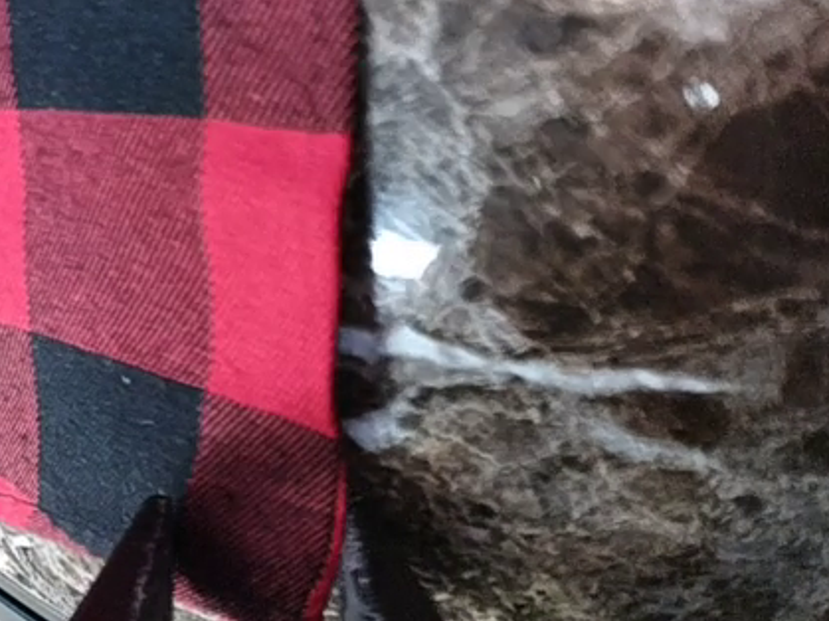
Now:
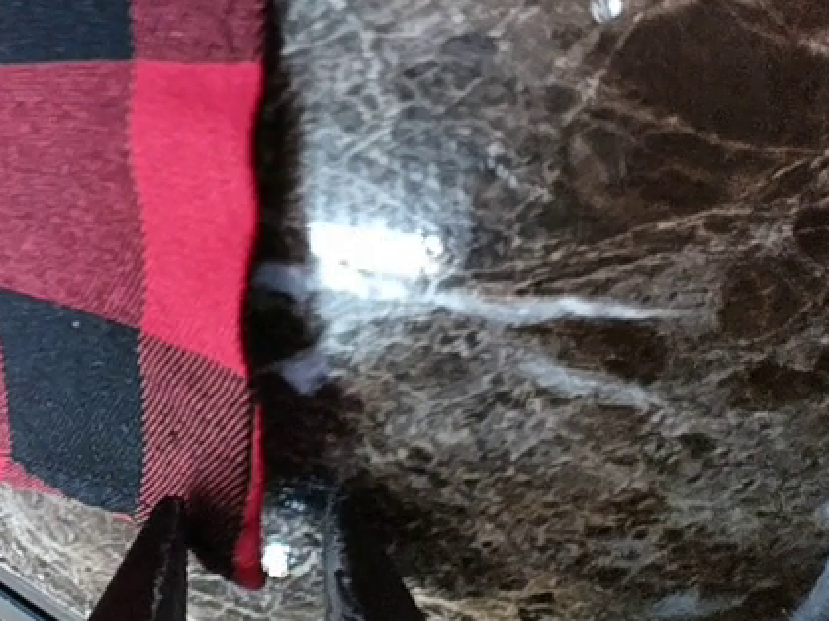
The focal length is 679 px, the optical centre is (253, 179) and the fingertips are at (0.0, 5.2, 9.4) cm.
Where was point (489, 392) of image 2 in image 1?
[557, 456]
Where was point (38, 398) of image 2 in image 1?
[72, 453]
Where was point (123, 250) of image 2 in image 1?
[188, 310]
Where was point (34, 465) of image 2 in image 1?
[61, 519]
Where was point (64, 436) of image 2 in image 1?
[95, 494]
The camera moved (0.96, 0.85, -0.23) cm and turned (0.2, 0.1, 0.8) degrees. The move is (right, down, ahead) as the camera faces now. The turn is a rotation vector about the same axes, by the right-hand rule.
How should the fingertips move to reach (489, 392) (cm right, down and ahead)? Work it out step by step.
Same point in image 1: (557, 456)
Lens distortion: too large to triangulate
Estimated depth ~ 7.6 cm
Right of the camera ~ 2.9 cm
Down from the camera ~ 2.6 cm
Offset = (right, down, depth) - fingertips = (2.9, 2.6, 7.6) - (0.0, 5.2, 9.4) = (2.9, -2.6, -1.8) cm
If I closed now, would that point be between the fingertips? no
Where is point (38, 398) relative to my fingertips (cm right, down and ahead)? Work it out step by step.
Same point in image 1: (72, 453)
Lens distortion: significant, but it mostly cancels in the depth
Corrected for the turn = (72, 453) rotated by (-0.2, -0.1, -0.8) degrees = (74, 458)
Shift in y = 458 - 398 = 60 px
Pixels from centre = 458 - 179 = 279 px
Depth = (focal length * move down - pixels from centre * move ahead) / shift = (679 * 0.85 - 279 * (-0.23)) / 60 = (577.15 - (-64.17)) / 60 = 641.32 / 60 = 10.7 cm
Right of the camera ~ -3.6 cm
Down from the camera ~ 3.7 cm
Offset = (right, down, depth) - fingertips = (-3.6, 3.7, 10.7) - (0.0, 5.2, 9.4) = (-3.6, -1.5, 1.3) cm
If I closed now, would that point be between the fingertips? no
